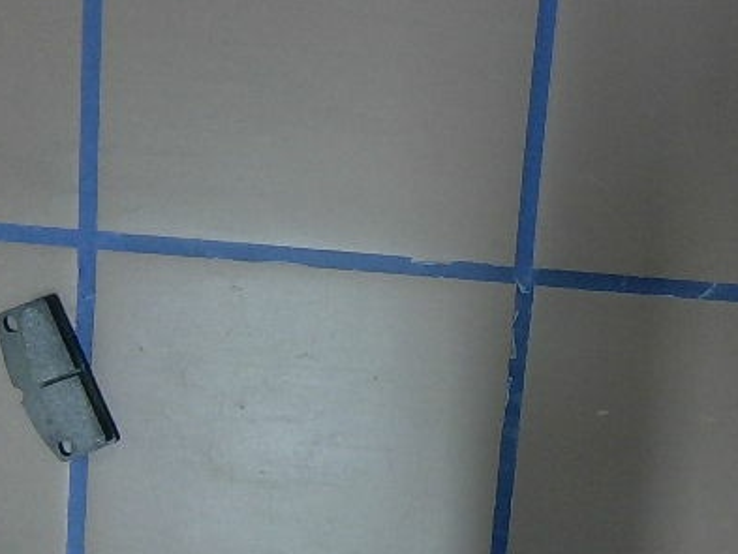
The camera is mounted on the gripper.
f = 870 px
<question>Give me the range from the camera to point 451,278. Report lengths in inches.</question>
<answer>18.9 inches</answer>
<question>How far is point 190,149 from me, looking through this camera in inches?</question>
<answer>19.1 inches</answer>
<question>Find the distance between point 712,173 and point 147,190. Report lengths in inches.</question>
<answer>12.1 inches</answer>
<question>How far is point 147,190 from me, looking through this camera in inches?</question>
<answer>19.3 inches</answer>
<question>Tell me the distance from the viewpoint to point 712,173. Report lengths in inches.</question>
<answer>18.3 inches</answer>
